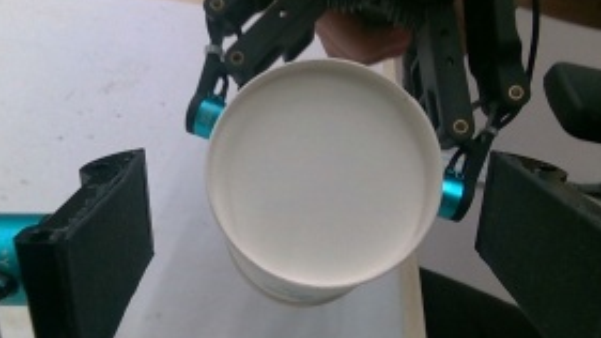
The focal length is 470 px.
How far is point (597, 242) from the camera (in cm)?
7.1
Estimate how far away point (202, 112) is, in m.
0.17
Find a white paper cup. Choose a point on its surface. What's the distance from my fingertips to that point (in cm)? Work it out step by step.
Where the fingertips would meet: pixel (313, 203), depth ≈ 11.4 cm
White paper cup: pixel (321, 174), depth ≈ 11.6 cm
Ahead = object depth - fingertip depth = 11.6 - 11.4 = 0.2 cm
Right of the fingertips ≈ 0.2 cm
Down from the fingertips ≈ -0.7 cm
Distance = √(ahead² + right² + down²) = √(0.2² + 0.2² + (-0.7)²) = 0.8 cm
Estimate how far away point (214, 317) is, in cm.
22.7
